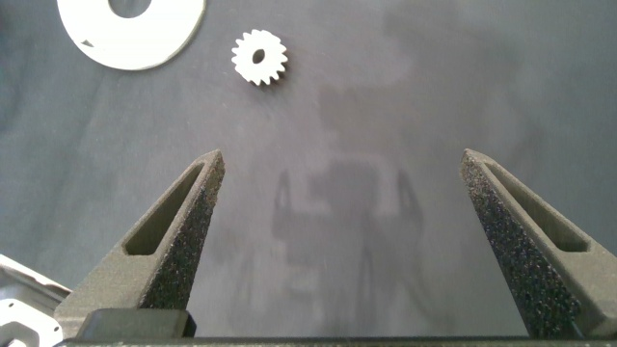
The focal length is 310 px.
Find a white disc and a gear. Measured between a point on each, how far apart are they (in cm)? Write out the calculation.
White disc: pixel (131, 43), depth ~ 28.4 cm
Gear: pixel (260, 58), depth ~ 26.9 cm
Offset across the image ~ 12.2 cm
Depth offset = 28.4 - 26.9 = 1.5 cm
Distance = sqrt(offset across the image**2 + depth offset**2) = sqrt(12.2**2 + 1.5**2) = 12.3 cm
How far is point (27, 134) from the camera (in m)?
0.307
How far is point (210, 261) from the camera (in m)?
0.290
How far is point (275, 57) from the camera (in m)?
0.258
